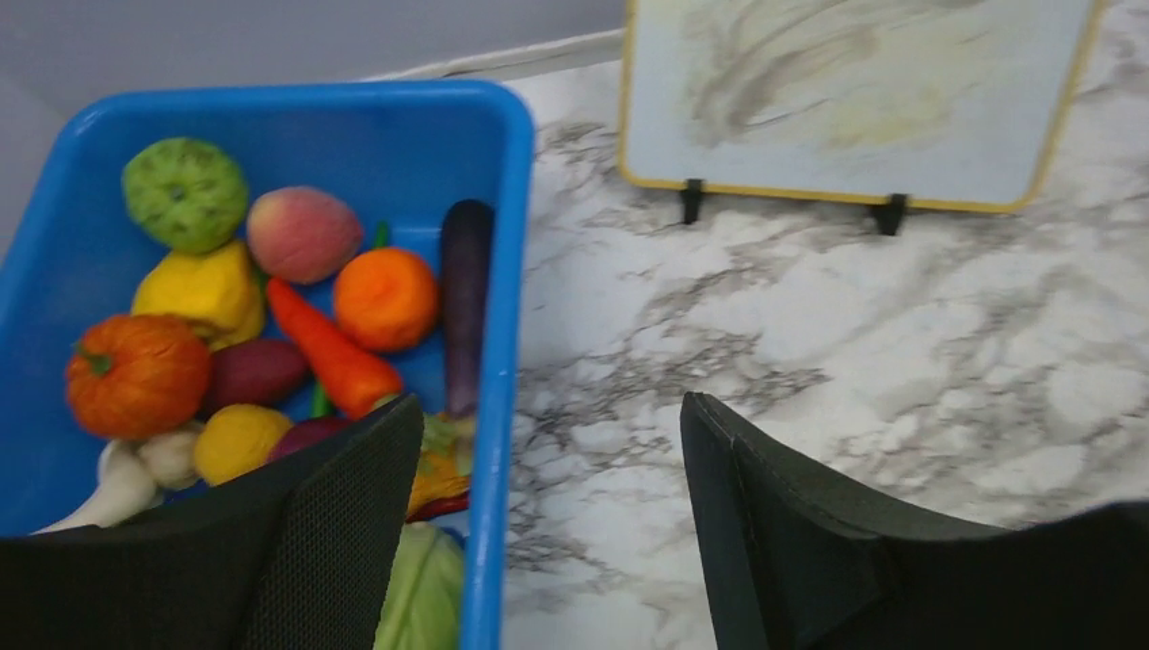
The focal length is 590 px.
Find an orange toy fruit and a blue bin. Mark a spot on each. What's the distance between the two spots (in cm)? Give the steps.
Orange toy fruit: pixel (385, 283), depth: about 39.6 cm
Blue bin: pixel (404, 145), depth: about 39.5 cm
Offset across the image: about 9.4 cm
Depth offset = 39.6 - 39.5 = 0.1 cm
Straight-line distance = sqrt(offset across the image^2 + depth offset^2) = sqrt(9.4^2 + 0.1^2) = 9.4 cm
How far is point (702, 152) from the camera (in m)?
0.436
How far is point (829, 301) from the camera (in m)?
0.431
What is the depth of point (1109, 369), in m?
0.399
